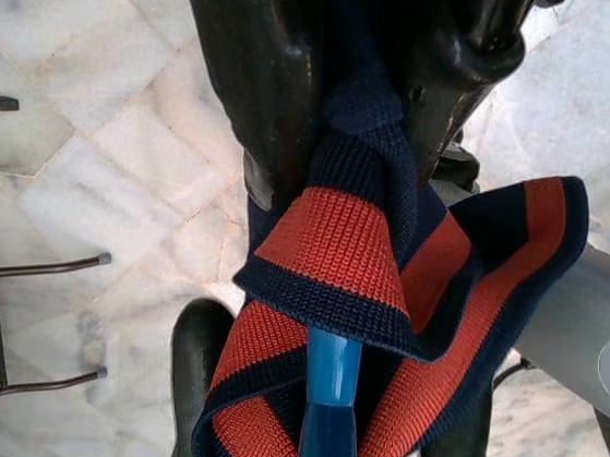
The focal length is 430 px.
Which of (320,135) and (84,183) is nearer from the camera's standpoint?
(320,135)

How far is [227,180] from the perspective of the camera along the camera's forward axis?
951 millimetres

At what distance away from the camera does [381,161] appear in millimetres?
63

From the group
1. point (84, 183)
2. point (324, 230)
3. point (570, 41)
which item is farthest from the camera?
point (84, 183)

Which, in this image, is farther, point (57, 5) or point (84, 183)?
point (84, 183)

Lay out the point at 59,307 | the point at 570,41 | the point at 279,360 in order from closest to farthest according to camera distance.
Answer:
the point at 279,360
the point at 570,41
the point at 59,307

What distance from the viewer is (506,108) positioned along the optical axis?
79.3 cm

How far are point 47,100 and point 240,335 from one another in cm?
96.8

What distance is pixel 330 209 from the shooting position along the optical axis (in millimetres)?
59

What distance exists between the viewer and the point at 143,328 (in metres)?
1.179

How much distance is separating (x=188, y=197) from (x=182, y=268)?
0.204 metres

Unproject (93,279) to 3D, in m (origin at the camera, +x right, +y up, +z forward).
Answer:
(-0.527, -0.128, 1.094)

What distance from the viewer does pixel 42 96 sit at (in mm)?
871

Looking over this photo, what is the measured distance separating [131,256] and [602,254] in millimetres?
1003

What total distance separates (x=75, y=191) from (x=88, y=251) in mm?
158

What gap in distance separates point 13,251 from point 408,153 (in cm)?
121.9

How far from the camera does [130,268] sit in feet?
3.522

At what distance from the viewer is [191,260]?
1059 millimetres

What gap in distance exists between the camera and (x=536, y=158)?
83.6 centimetres

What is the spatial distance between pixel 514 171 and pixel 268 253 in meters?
0.897

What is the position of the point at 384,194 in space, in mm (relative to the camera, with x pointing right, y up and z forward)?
(12, 5, 66)

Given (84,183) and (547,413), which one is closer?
(84,183)

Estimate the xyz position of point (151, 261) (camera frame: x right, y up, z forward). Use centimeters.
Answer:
(-37.1, -7.9, 106.0)
